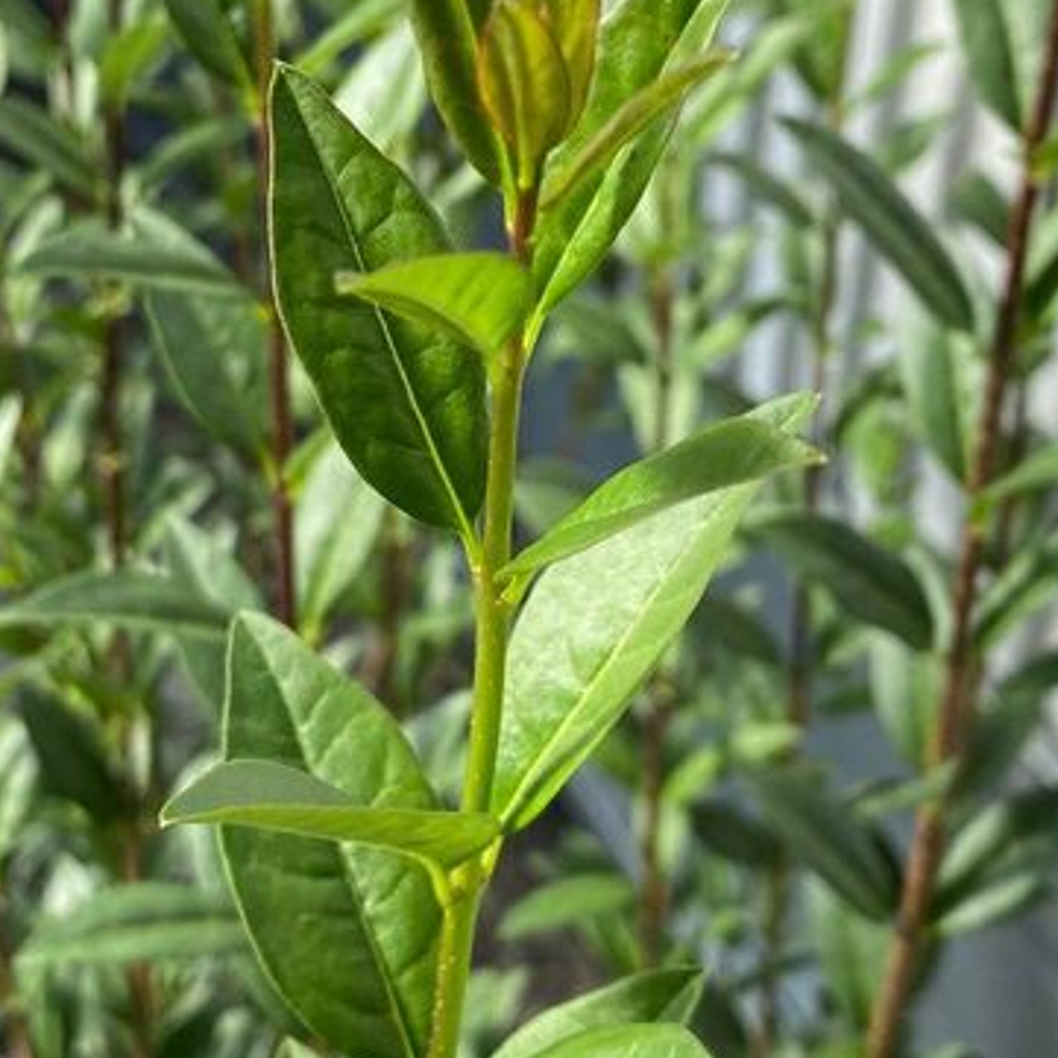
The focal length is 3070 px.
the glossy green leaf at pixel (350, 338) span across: 2 centimeters.
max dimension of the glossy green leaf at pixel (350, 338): 6 centimeters.
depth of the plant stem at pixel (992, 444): 61 centimeters.
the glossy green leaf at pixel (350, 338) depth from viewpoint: 40 centimeters.
